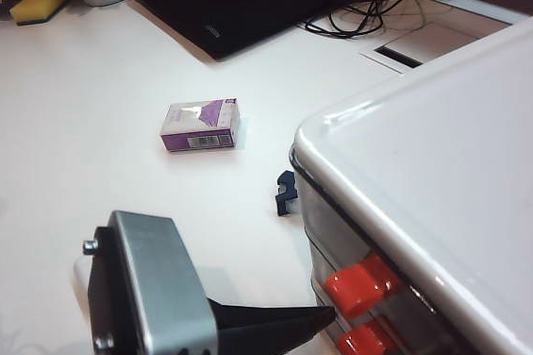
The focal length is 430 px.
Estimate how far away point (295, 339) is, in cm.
21.6
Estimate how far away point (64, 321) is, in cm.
33.6
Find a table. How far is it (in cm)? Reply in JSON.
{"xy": [72, 145], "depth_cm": 51.0}
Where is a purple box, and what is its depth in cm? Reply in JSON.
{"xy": [201, 127], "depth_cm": 43.6}
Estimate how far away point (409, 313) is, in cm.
14.7
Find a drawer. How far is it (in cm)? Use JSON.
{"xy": [439, 174], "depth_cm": 15.3}
